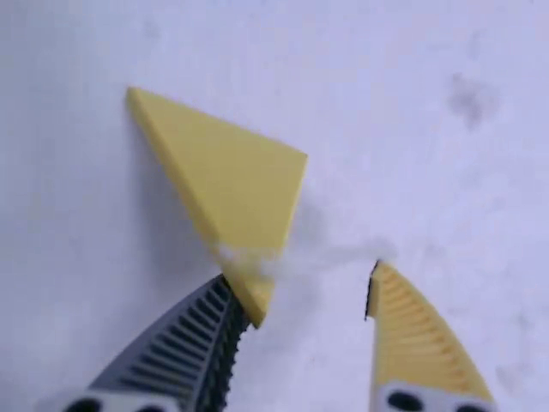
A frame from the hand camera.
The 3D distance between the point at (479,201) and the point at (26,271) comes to 169 millimeters.
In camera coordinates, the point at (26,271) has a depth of 140 millimeters.
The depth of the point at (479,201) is 147 millimeters.
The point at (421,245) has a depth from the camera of 146 millimeters.
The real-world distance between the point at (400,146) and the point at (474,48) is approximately 47 millimeters.
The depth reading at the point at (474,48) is 147 millimeters.
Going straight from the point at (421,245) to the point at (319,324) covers 48 millimeters.
